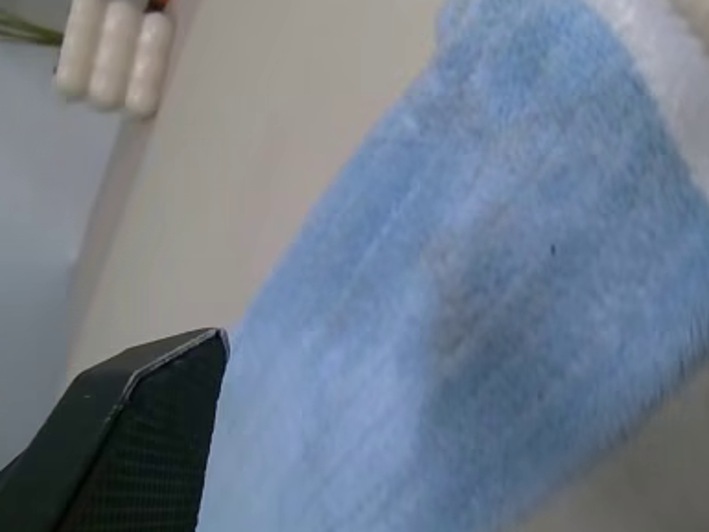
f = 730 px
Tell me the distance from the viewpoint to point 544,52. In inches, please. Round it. 5 in.
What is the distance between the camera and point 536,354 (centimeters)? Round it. 13 cm.
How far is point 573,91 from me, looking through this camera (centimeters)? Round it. 13 cm.
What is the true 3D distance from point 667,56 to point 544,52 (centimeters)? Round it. 3 cm.
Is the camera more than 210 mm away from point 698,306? No.
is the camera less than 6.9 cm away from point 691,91 No.
